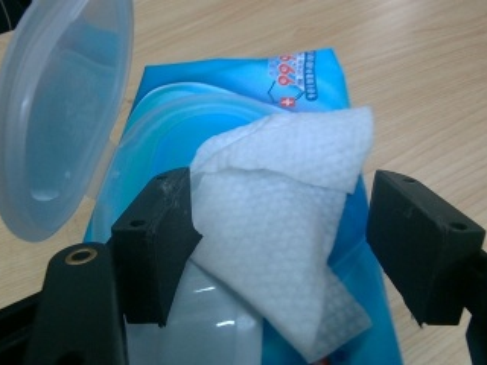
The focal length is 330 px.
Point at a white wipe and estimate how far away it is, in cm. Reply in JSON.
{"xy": [276, 169], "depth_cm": 10.0}
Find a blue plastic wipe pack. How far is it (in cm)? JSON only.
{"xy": [200, 98], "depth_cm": 15.6}
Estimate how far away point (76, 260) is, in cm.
6.6
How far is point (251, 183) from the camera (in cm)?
9.8
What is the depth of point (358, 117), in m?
0.110
